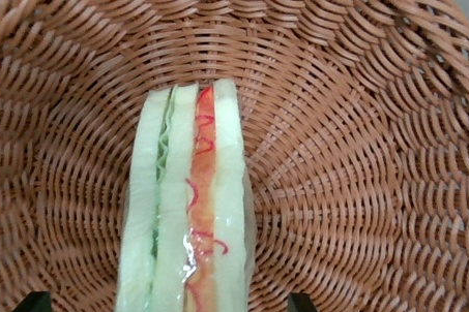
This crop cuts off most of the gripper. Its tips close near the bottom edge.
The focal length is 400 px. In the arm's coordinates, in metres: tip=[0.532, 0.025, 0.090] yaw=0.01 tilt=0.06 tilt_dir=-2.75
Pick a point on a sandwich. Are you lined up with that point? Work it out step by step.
Sandwich: at (183, 259)
Going straight down, the gripper lands at: (172, 298)
Error right in the picture ≈ 0.005 m
Error up in the picture ≈ 0.019 m
Picture right, in the arm's axes = (cos(yaw), sin(yaw)) = (cos(0.01), sin(0.01)) = (1.000, 0.010)
Picture up, in the arm's axes = (-sin(yaw), cos(yaw)) = (-0.010, 1.000)
Move = error right × picture right + error up × picture up = 0.005 × (1.000, 0.010) + 0.019 × (-0.010, 1.000) = (0.005, 0.019) m
Goal = tip + move = (0.532, 0.025) + (0.005, 0.019) = (0.537, 0.044) m
Distance to move = √(0.005² + 0.019²) = 0.01965 m
Lined up (within 0.02 m)? 0.01965 < 0.02, so yes
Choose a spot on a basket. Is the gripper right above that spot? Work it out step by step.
Basket: at (367, 124)
Going straight down, the gripper lands at: (172, 298)
Error right in the picture ≈ 0.101 m
Error up in the picture ≈ 0.065 m
Picture right, in the arm's axes = (cos(yaw), sin(yaw)) = (cos(0.01), sin(0.01)) = (1.000, 0.010)
Picture up, in the arm's axes = (-sin(yaw), cos(yaw)) = (-0.010, 1.000)
Move = error right × picture right + error up × picture up = 0.101 × (1.000, 0.010) + 0.065 × (-0.010, 1.000) = (0.100, 0.066) m
Goal = tip + move = (0.532, 0.025) + (0.100, 0.066) = (0.632, 0.091) m
Distance to move = √(0.100² + 0.066²) = 0.120 m
Lined up (within 0.02 m)? 0.120 ≥ 0.02, so no
